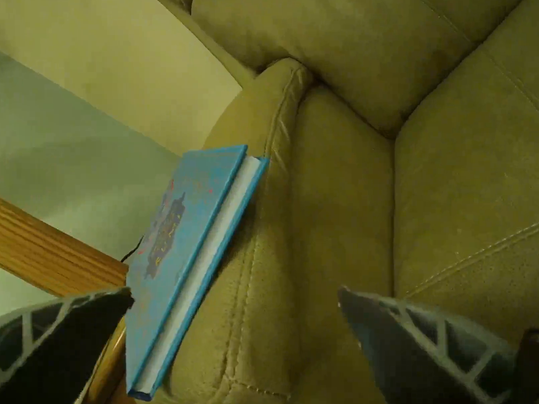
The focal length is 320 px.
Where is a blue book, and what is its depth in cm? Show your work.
Pixel: (213, 184)
Edge pixels: (126, 365), (231, 147)
Size in the image = √((231 - 126)² + (365 - 147)²) = 242 px
Physical size ≈ 15.5 cm
Depth = focal length · physical size / size in the image = 320 · 15.5 / 242 = 20.5 cm
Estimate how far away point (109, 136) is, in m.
1.326
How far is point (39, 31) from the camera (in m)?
1.168
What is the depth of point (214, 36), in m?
0.533
